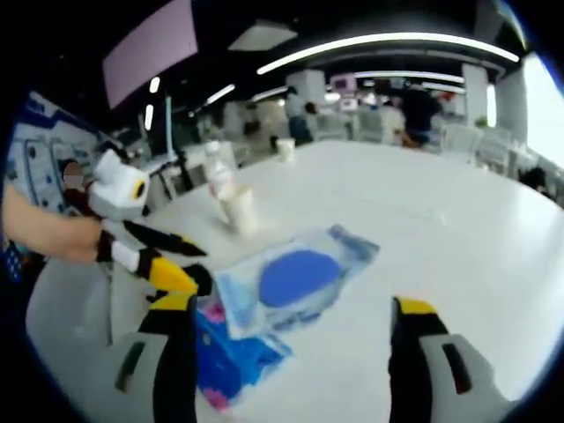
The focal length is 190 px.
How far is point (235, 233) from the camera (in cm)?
36.6
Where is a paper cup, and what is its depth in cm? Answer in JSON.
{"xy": [238, 204], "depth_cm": 32.0}
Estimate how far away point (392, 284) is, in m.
0.21
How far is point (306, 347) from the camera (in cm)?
16.1
